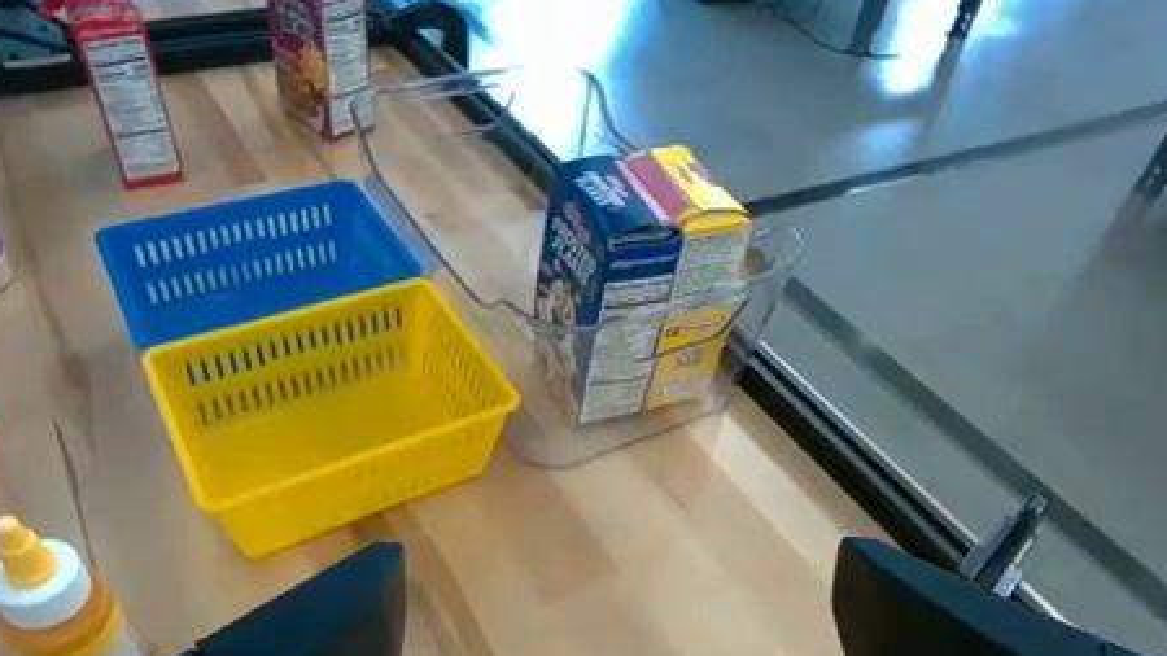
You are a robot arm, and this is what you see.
Input: Determine whether the blue cardboard cereal carton at column 644, row 226 is narrower than 0.2 meters.
[1] Yes
[2] No
Output: 1
Input: What's the as-the-crow-flies distance from the blue cardboard cereal carton at column 644, row 226 to the yellow tray at column 338, row 403?
[1] 0.07 meters
[2] 0.12 meters
[3] 0.04 meters
[4] 0.20 meters
Output: 4
Input: In this picture, how far from the camera is the blue cardboard cereal carton at column 644, row 226?
[1] 0.27 meters
[2] 0.81 meters
[3] 0.56 meters
[4] 0.39 meters
Output: 4
